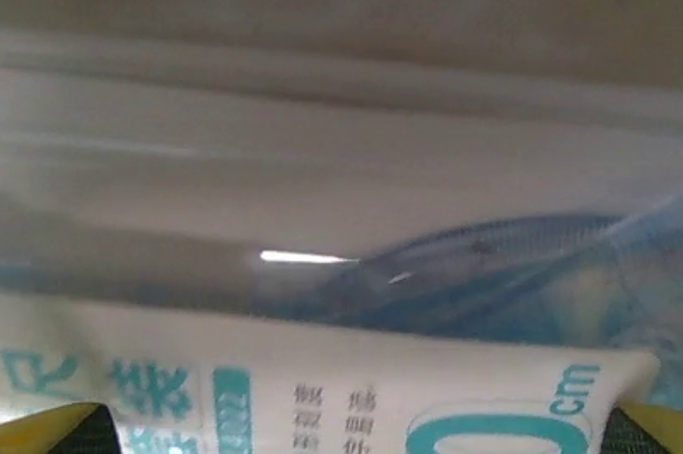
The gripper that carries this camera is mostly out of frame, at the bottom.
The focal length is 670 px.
Depth reading at the packet near (325, 407)?
=> 9 centimeters
